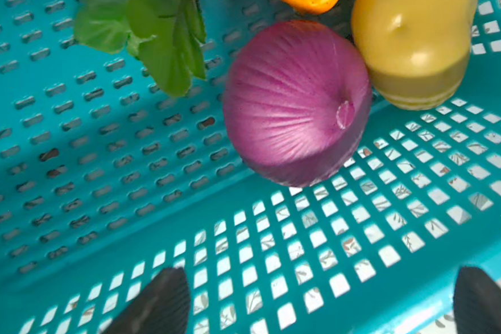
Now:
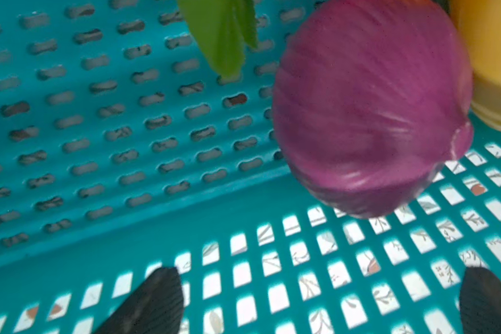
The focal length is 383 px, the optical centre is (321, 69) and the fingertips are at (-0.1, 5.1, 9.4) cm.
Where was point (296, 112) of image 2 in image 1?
[234, 117]
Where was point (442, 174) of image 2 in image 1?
[368, 151]
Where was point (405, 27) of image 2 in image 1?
[299, 45]
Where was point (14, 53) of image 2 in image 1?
[45, 115]
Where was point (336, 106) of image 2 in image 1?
[258, 107]
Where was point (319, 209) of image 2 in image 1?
[280, 192]
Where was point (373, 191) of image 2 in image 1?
[298, 162]
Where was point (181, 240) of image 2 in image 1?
[179, 233]
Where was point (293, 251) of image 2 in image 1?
[259, 224]
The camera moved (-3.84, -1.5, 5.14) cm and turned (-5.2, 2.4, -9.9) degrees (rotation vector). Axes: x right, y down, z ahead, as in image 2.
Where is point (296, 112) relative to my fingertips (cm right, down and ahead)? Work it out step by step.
Same point in image 1: (234, 117)
Lens distortion: small
With the camera's turn undone = (234, 117) rotated by (5.2, -2.4, 9.9) degrees = (214, 65)
Parallax in x = 214 - 296 = -82 px
Pixels from centre = 214 - 321 = -107 px
Depth = (focal length * move right - pixels from centre * move ahead) / parallax = (383 * (-3.84) - (-107) * 5.14) / (-82) = (-1470.72 - (-549.98)) / (-82) = -920.74 / (-82) = 11.2 cm
Right of the camera = (x - centre x) * depth / focal length = (296 - 321) * 11.2 / 383 = -0.7 cm
Down from the camera = (y - centre y) * depth / focal length = (112 - 69) * 11.2 / 383 = 1.3 cm
Offset = (right, down, depth) - fingertips = (-0.7, 1.3, 11.2) - (-0.1, 5.1, 9.4) = (-0.6, -3.8, 1.8) cm
If I closed now, would that point be between the fingertips? no
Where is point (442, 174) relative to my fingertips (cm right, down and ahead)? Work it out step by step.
Same point in image 1: (368, 151)
Lens distortion: small
With the camera's turn undone = (368, 151) rotated by (5.2, -2.4, 9.9) degrees = (340, 121)
Parallax in x = 340 - 442 = -102 px
Pixels from centre = 340 - 321 = 19 px
Depth = (focal length * move right - pixels from centre * move ahead) / parallax = (383 * (-3.84) - 19 * 5.14) / (-102) = (-1470.72 - 97.66) / (-102) = -1568.38 / (-102) = 15.4 cm
Right of the camera: about 4.9 cm
Down from the camera: about 4.0 cm
Offset = (right, down, depth) - fingertips = (4.9, 4.0, 15.4) - (-0.1, 5.1, 9.4) = (5.0, -1.1, 6.0) cm
If I closed now, would that point be between the fingertips? no
